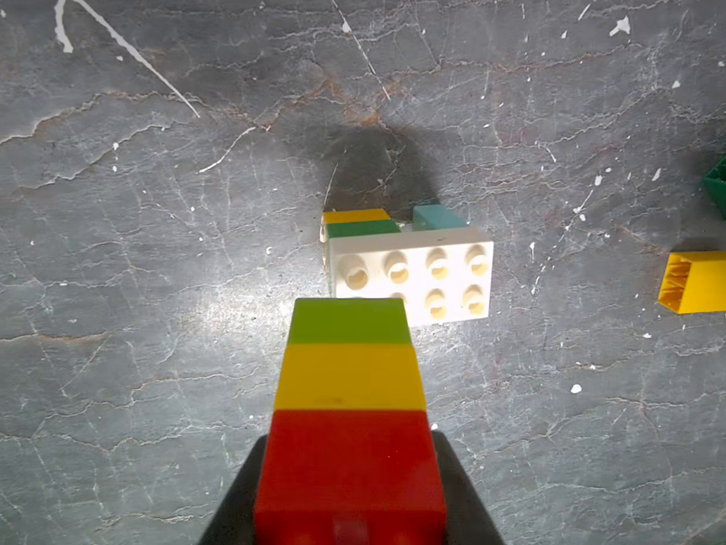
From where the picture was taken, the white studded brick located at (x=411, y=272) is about 15.4 centimetres away.
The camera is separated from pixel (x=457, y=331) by 24.2 centimetres.
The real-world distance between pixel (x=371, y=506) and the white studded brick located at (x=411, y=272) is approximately 9.6 centimetres.
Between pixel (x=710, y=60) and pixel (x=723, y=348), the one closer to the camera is pixel (x=710, y=60).
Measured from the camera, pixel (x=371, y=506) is 6.6 centimetres away.
